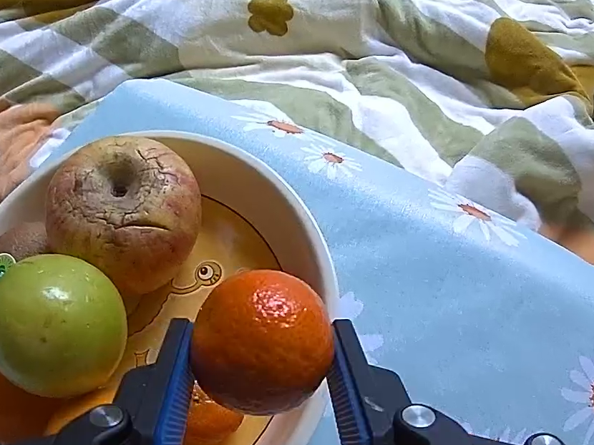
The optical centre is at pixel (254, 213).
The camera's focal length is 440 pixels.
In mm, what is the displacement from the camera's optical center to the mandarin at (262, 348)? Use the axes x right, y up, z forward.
(1, -28, 95)
